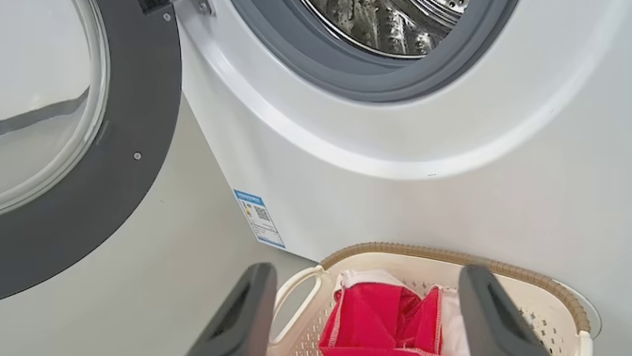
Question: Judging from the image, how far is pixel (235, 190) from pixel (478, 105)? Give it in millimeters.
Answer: They're about 433 millimeters apart.

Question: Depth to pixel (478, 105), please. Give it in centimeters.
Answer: The camera is 37.1 centimeters from pixel (478, 105).

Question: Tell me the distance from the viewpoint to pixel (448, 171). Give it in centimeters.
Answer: Depth: 41.4 centimeters.

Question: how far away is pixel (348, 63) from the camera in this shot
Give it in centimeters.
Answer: Approximately 46.2 centimeters.

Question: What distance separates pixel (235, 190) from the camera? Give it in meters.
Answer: Looks like 0.712 meters.

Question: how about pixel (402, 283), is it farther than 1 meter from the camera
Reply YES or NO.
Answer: NO

